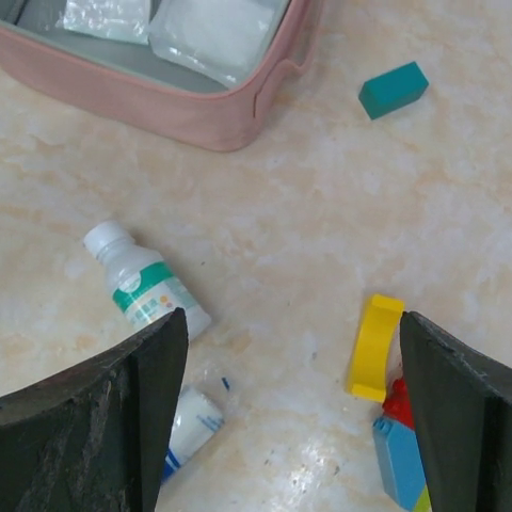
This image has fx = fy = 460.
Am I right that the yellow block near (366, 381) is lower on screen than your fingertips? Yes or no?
Yes
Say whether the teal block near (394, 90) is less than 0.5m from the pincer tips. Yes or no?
Yes
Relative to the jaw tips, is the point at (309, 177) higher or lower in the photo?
Higher
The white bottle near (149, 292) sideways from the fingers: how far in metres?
0.098m to the left
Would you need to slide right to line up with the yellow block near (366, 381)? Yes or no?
Yes
